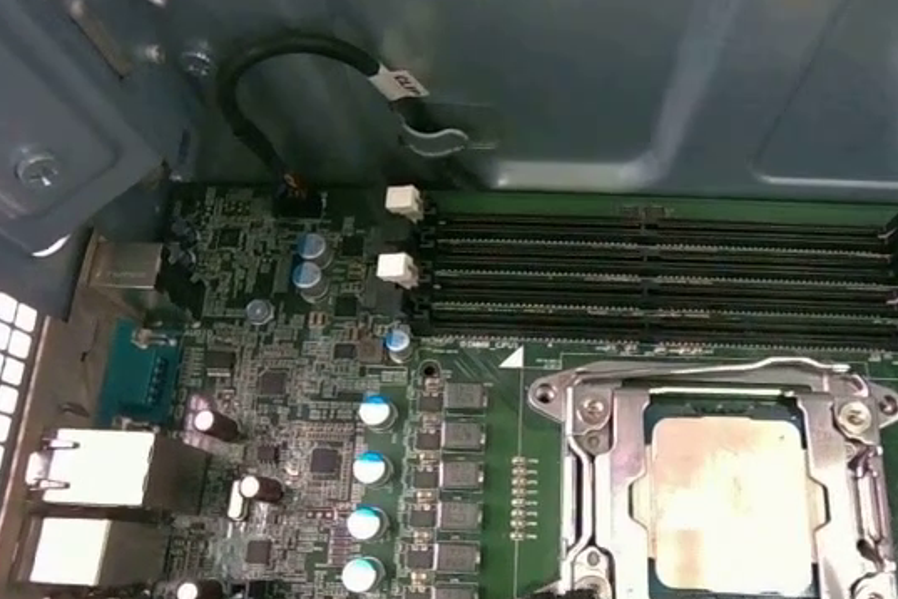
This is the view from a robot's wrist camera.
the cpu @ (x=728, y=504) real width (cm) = 4.5
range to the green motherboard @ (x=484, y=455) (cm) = 17.7
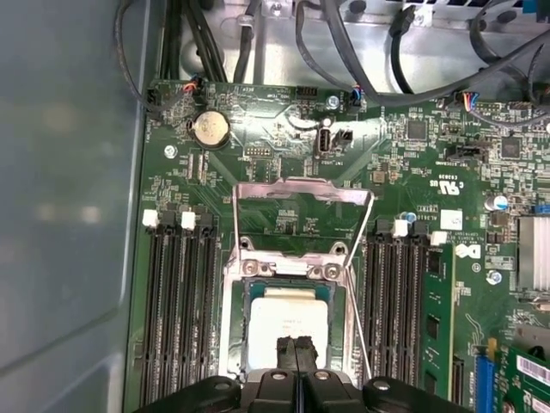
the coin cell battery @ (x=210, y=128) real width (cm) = 2.1
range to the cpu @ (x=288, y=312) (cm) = 18.8
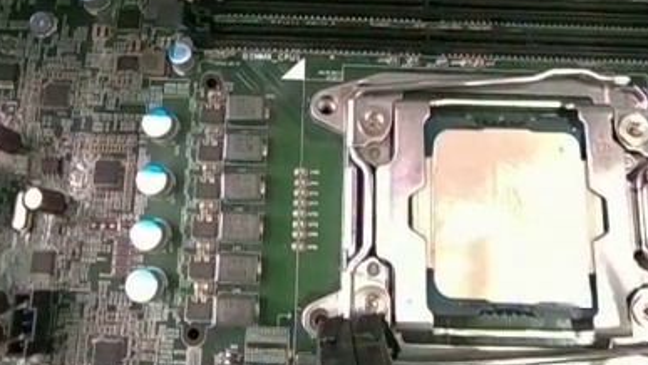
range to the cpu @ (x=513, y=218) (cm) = 16.7
